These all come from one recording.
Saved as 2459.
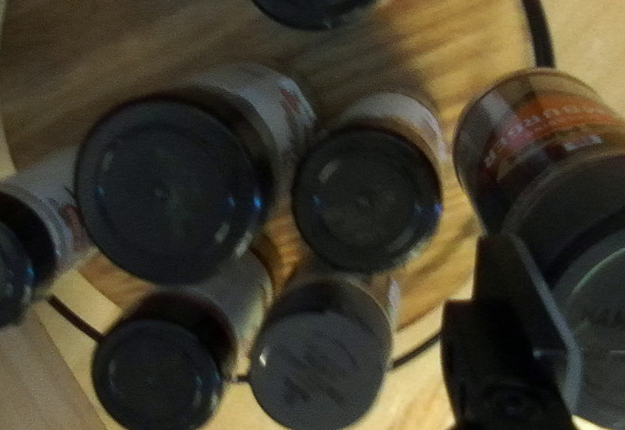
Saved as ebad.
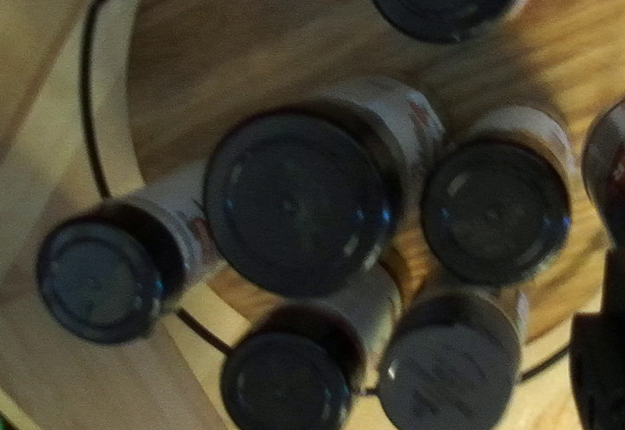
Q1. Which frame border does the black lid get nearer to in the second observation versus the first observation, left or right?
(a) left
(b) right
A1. b

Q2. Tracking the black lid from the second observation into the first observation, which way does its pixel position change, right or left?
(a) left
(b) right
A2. a

